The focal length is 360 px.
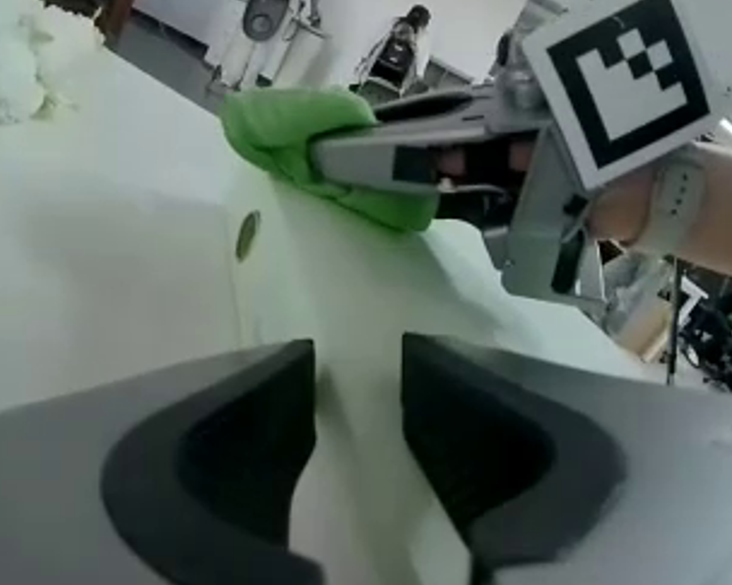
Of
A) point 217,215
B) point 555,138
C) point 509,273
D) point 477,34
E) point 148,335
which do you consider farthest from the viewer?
point 477,34

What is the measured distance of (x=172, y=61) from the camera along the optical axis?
2288mm

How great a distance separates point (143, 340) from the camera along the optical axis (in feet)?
0.494

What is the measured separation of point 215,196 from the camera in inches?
10.59

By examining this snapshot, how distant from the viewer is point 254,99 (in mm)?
169

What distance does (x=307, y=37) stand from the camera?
2.535 metres

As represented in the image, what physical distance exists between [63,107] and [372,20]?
3361 millimetres

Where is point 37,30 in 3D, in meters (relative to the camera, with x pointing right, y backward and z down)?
(-0.240, -0.155, -0.163)

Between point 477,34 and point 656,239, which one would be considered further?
point 477,34

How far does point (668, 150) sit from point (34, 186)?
0.317 meters

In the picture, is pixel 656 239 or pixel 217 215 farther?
pixel 217 215

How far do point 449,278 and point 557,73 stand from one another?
11.2cm

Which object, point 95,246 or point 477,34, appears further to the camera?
point 477,34

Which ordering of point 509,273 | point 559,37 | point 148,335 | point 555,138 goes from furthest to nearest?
point 509,273 > point 148,335 > point 555,138 > point 559,37

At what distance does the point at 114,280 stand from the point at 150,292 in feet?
0.061

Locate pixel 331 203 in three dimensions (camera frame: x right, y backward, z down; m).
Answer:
(-0.021, -0.208, -0.051)

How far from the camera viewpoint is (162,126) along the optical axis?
1.013 ft

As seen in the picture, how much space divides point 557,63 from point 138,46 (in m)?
3.288

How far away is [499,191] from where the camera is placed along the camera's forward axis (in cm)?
16.8

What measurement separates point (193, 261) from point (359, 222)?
0.330ft

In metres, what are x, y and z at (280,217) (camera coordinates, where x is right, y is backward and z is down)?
(-0.043, -0.176, -0.036)

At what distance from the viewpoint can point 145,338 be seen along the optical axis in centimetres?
15.2

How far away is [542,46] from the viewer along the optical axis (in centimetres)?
10.4
